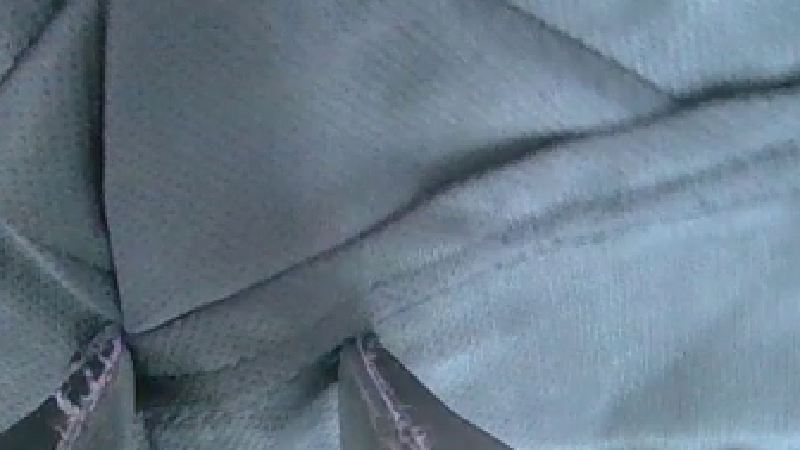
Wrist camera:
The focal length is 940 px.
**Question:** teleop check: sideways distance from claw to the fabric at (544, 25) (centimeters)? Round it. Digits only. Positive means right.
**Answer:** 4

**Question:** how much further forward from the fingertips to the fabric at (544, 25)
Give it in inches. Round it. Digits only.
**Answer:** 1

